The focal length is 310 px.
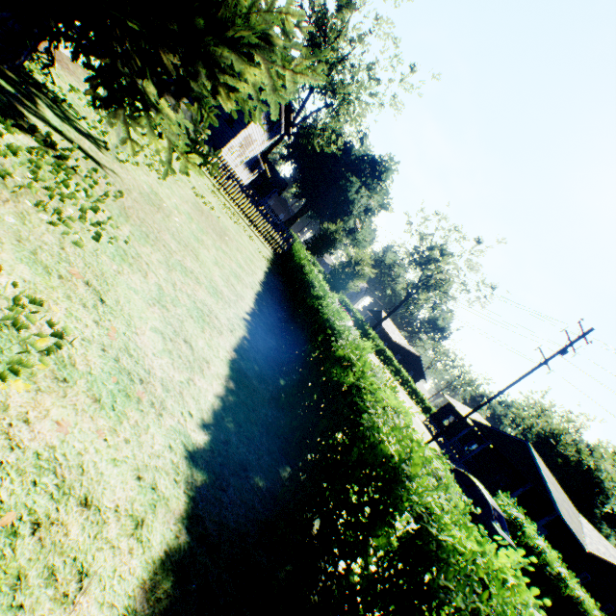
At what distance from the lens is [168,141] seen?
5.72 metres

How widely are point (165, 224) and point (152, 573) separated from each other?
6.44m

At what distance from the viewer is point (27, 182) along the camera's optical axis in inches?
147

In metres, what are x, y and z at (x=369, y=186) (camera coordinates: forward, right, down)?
(64.62, 12.82, -25.55)

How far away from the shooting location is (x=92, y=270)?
12.0ft

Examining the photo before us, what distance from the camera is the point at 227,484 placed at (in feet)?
10.4

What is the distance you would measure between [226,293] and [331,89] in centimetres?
4905

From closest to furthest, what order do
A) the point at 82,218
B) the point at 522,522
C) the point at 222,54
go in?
the point at 82,218 → the point at 222,54 → the point at 522,522

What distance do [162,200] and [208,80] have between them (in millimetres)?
3599

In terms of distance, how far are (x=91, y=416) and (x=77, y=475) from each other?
48cm

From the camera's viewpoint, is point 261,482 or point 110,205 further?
point 110,205

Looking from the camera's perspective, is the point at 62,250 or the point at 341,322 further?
the point at 341,322

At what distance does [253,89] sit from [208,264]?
3894mm

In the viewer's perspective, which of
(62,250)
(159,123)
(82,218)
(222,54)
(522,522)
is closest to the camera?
(62,250)

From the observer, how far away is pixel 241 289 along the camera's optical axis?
867cm

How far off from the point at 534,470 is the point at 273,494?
30.5 m

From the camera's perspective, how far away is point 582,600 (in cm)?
1864

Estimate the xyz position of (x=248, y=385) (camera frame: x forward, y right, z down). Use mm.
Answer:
(5074, -975, 1276)

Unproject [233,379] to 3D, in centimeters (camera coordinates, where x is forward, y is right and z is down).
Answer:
(476, -115, 111)

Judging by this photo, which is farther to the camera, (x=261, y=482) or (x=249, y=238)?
(x=249, y=238)

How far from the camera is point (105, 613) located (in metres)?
1.71

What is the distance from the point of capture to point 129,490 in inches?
89.9

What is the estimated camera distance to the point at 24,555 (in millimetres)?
1602
